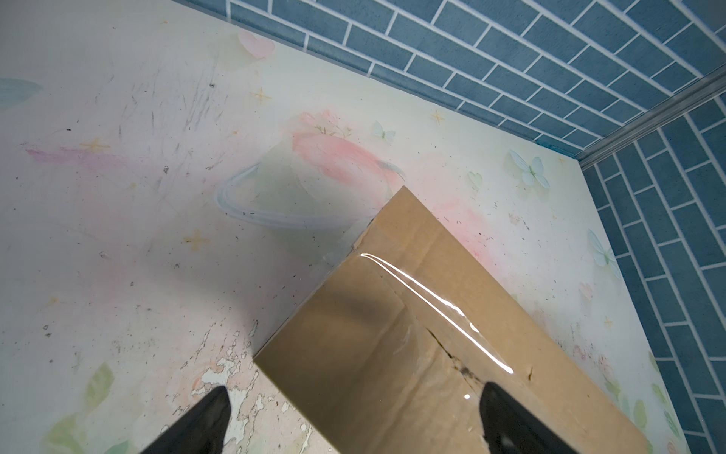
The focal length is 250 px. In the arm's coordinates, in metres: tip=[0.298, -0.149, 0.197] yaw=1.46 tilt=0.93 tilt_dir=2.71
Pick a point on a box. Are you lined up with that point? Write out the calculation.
Box: at (384, 356)
Going straight down, the gripper lands at: (330, 390)
Error right in the image ≈ 0.027 m
Error up in the image ≈ 0.013 m
Image right, in the arm's axes = (cos(yaw), sin(yaw)) = (cos(1.46), sin(1.46)) = (0.111, 0.994)
Image up, in the arm's axes = (-sin(yaw), cos(yaw)) = (-0.994, 0.111)
Move = error right × image right + error up × image up = 0.027 × (0.111, 0.994) + 0.013 × (-0.994, 0.111) = (-0.010, 0.028) m
New position = tip + move = (0.298, -0.149) + (-0.010, 0.028) = (0.288, -0.121) m
Distance to move = √((-0.010)² + 0.028²) = 0.030 m
Lined up (within 0.02 m)? 0.030 ≥ 0.02, so no
